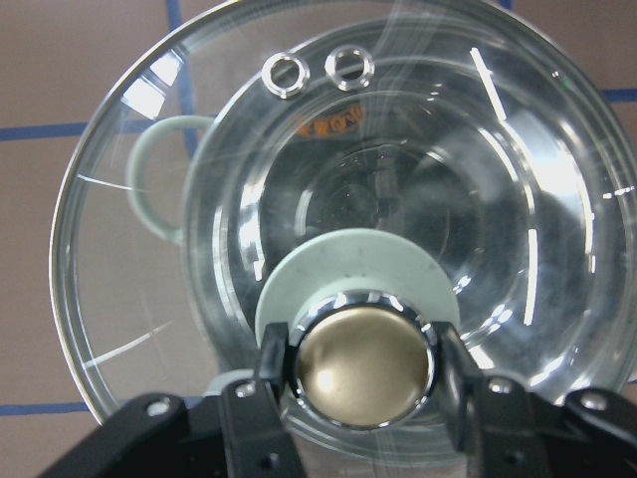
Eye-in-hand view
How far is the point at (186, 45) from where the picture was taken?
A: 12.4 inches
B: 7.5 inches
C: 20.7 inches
B
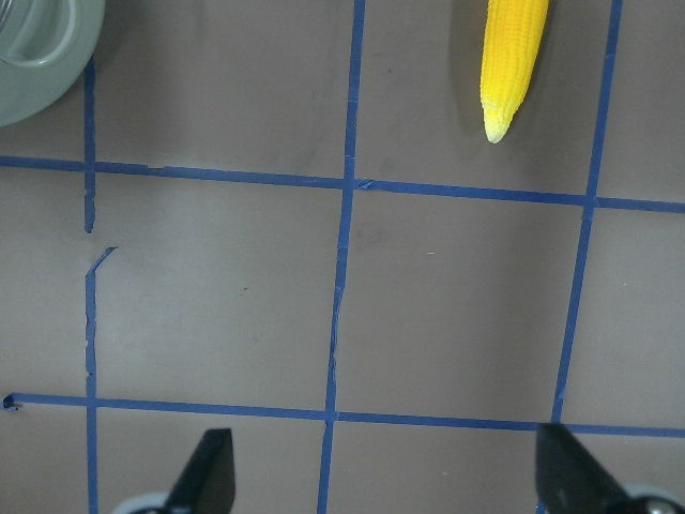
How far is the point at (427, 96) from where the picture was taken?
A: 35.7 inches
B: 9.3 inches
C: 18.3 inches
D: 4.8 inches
C
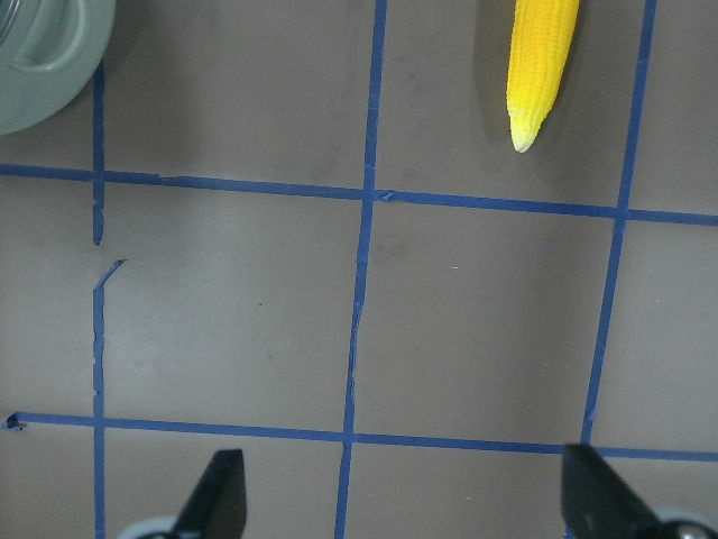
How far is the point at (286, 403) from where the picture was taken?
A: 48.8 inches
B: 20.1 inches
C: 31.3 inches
B
